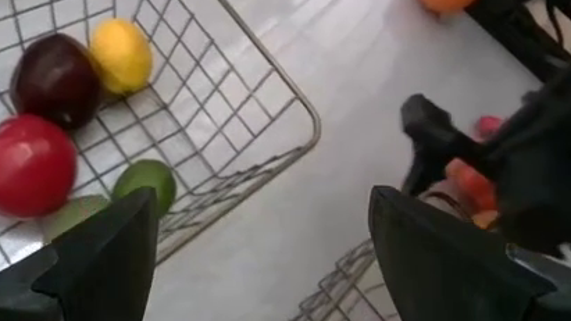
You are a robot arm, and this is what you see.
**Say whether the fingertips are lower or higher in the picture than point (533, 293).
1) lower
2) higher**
2)

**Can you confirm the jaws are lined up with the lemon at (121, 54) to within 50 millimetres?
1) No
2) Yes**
1)

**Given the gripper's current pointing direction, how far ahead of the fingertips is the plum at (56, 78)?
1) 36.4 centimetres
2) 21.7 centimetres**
2)

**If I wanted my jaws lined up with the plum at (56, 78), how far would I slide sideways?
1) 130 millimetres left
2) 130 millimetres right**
1)

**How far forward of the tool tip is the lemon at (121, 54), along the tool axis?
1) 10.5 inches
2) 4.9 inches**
1)

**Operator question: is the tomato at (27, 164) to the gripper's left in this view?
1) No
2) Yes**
2)

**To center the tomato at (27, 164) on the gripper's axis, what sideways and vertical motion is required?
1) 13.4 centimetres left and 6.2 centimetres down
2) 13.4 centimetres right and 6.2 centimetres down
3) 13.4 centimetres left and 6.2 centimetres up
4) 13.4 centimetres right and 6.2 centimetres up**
1)

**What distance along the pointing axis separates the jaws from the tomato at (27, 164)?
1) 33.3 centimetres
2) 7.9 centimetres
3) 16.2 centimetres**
3)

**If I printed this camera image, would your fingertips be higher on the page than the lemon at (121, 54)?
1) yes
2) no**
2)

